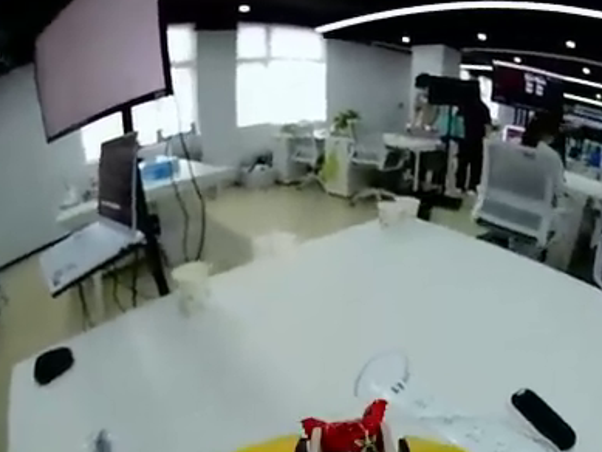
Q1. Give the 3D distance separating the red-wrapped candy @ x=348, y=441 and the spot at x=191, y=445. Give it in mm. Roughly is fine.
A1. about 329 millimeters

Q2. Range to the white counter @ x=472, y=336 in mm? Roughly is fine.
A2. about 474 millimeters

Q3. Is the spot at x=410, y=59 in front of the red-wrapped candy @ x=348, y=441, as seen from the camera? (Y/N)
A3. N

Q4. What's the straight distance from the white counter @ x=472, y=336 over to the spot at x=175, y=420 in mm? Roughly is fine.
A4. about 486 millimeters

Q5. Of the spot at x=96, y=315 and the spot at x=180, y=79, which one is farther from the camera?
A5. the spot at x=180, y=79

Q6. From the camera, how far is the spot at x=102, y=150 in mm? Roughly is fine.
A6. about 862 millimeters

